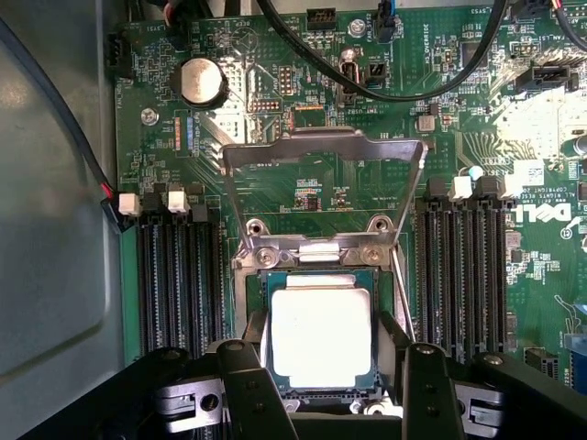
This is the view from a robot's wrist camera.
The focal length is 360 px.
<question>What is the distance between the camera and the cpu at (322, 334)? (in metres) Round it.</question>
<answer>0.15</answer>
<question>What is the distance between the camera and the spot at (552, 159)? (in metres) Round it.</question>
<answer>0.16</answer>
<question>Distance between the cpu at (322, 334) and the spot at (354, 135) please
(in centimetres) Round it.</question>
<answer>9</answer>
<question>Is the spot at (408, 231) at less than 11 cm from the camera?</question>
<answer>nope</answer>
